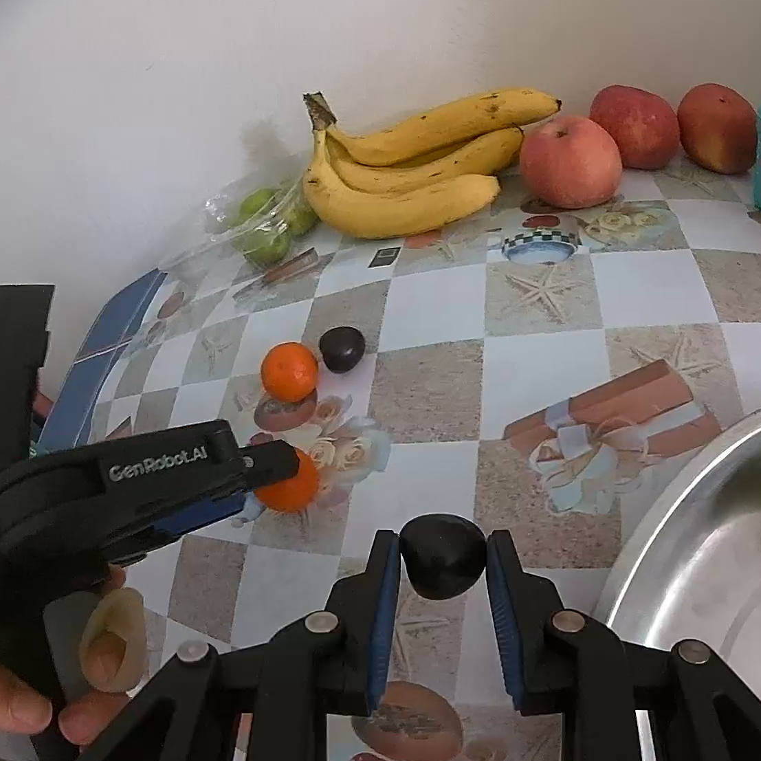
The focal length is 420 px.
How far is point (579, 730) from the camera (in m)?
0.049
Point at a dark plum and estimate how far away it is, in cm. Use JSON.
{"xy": [444, 559], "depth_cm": 11.4}
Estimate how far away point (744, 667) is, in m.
0.118
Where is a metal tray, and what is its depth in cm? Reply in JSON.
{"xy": [715, 581], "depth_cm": 13.8}
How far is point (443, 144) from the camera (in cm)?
28.6
